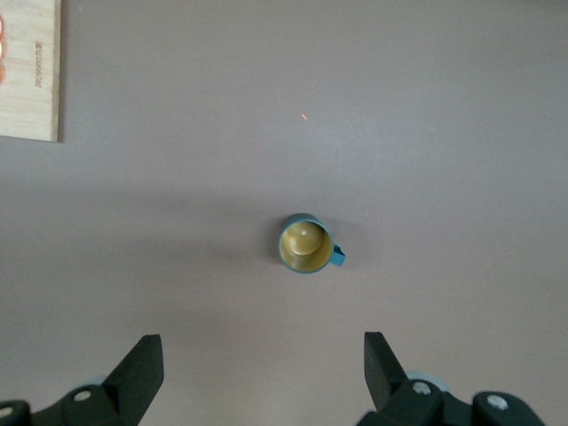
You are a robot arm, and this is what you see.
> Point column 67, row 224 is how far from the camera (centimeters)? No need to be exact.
59cm.
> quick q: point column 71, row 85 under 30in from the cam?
Yes.
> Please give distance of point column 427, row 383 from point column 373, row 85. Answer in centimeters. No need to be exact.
53cm.
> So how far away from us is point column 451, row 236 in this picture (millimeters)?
584mm.
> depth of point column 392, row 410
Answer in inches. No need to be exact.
4in.
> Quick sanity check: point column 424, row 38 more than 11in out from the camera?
Yes.
